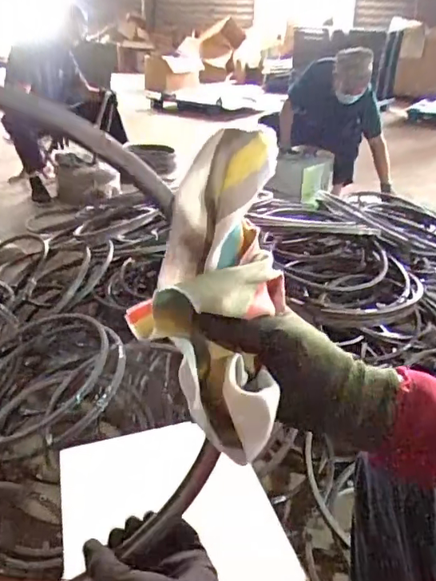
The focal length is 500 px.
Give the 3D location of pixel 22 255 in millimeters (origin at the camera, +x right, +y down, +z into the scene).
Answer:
(-844, -150, 2157)

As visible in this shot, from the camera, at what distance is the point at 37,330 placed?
4.552ft

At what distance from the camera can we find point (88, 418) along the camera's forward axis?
3.448 feet

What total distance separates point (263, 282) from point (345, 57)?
2290 millimetres

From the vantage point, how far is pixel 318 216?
1.537 meters

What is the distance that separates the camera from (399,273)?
1584 mm

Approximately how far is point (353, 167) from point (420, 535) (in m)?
2.414

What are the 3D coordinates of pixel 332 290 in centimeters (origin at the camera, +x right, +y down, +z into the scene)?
(30.1, -0.1, 130.4)

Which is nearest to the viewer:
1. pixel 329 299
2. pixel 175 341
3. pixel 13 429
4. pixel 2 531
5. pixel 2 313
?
pixel 175 341

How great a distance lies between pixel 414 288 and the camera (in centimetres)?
135.4

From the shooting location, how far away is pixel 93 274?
5.586 ft

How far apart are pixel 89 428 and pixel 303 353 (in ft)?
2.808

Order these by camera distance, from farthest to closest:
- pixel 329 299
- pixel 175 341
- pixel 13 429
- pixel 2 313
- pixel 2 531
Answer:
pixel 2 313 → pixel 329 299 → pixel 13 429 → pixel 2 531 → pixel 175 341

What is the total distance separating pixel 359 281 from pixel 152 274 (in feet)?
2.328

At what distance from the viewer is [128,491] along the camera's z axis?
826 millimetres

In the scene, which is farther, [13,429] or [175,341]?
[13,429]

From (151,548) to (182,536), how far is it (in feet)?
0.087

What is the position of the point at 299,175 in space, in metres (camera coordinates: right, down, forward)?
(0.387, -0.551, 2.387)

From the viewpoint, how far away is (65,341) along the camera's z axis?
1.407 metres

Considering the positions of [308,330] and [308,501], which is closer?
[308,330]

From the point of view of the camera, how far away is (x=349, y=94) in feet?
7.440

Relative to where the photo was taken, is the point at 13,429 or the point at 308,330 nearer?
the point at 308,330

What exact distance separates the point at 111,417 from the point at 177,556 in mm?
723
